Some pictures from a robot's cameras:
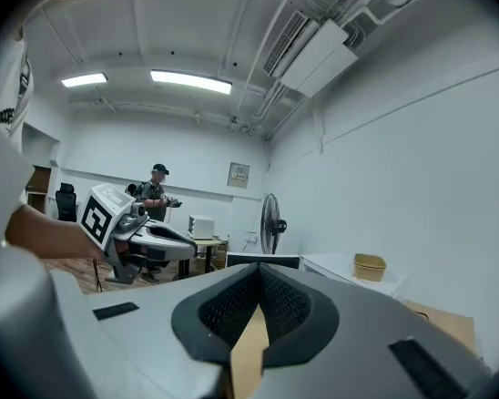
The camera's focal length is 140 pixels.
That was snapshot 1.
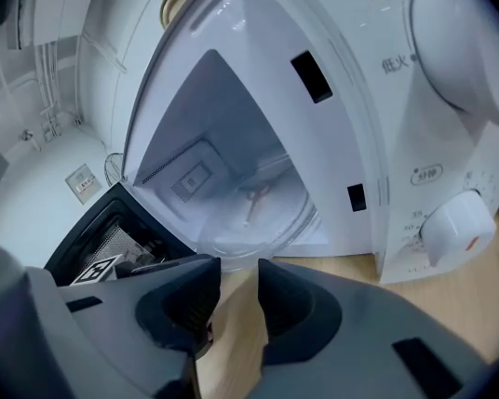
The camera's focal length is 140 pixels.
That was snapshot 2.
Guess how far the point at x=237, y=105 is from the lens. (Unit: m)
approx. 0.29 m
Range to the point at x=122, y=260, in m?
approx. 0.13 m
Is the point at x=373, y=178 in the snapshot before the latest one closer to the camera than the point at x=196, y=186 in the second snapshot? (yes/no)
no
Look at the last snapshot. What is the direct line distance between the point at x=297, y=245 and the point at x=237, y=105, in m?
approx. 0.32 m
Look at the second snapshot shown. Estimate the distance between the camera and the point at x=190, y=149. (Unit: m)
approx. 0.35 m
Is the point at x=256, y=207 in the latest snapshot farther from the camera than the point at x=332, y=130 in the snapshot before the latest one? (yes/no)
no
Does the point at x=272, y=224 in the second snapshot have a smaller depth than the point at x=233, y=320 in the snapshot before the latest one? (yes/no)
no
